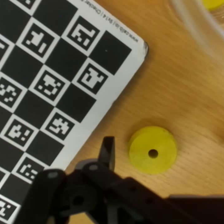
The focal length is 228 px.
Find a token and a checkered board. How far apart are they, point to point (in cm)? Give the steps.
Token: pixel (152, 149), depth ~ 17.0 cm
Checkered board: pixel (10, 105), depth ~ 15.1 cm
Difference across the image ~ 10.1 cm
Depth difference = 17.0 - 15.1 = 1.9 cm
Straight-line distance = sqrt(difference across the image**2 + depth difference**2) = sqrt(10.1**2 + 1.9**2) = 10.3 cm
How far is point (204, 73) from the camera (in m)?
0.157
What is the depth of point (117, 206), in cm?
9.1
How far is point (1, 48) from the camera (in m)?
0.141
